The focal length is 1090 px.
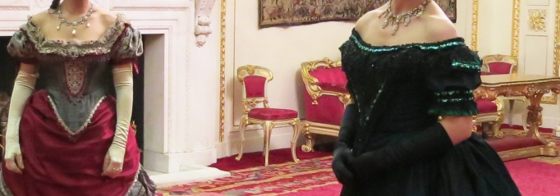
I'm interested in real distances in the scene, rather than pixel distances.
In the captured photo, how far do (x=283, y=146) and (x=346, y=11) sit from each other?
1.30 meters

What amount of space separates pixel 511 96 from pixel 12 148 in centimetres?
535

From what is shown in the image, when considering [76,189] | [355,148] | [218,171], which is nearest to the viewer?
[355,148]

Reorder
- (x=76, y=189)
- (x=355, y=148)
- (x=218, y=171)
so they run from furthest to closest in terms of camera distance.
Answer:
(x=218, y=171) → (x=76, y=189) → (x=355, y=148)

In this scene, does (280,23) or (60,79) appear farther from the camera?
(280,23)

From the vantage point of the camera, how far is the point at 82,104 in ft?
13.2

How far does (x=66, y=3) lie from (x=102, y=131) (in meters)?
0.51

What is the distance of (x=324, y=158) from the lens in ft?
28.3

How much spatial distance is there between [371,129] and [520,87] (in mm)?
6049

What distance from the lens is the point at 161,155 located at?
25.5 ft

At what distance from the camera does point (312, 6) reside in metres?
9.10

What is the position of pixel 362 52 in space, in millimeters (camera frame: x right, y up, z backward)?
(208, 116, -2759)

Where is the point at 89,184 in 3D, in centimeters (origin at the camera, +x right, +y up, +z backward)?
(-69, -31, -396)

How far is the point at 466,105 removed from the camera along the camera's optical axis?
2614 mm

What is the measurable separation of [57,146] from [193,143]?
406cm

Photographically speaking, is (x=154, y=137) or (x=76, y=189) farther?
(x=154, y=137)

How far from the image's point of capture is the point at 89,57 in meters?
4.05

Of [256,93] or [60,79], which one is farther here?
[256,93]

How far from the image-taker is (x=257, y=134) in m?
8.91

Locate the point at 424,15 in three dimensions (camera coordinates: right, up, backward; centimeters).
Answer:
(36, 20, -270)

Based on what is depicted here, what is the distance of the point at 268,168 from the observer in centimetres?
810

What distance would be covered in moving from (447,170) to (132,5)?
16.3 feet

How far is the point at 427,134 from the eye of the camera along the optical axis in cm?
261
